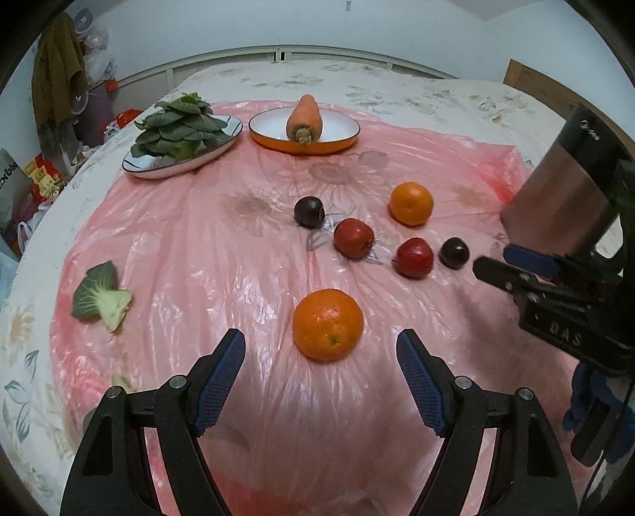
**The surface at (299, 137) is how far from the surface at (435, 198) in centimeters?**
18.3 centimeters

**In terms of distance from the camera, by what margin does the surface at (124, 226) exceed the surface at (310, 458) in centimeters?**
7.6 centimeters

**Where along the depth axis is the surface at (312, 273), counting from the camera in centimeters?**
18.4 centimeters

**The surface at (525, 322) is how far from the camera in centimeters?**
9.3 centimeters

**Tell me the distance between the surface at (124, 226) and the surface at (525, 322). (in centimeters)**
32.7 centimeters

**Identify the one closer to the camera: the surface at (322, 321) or the surface at (435, 198).**
The surface at (322, 321)

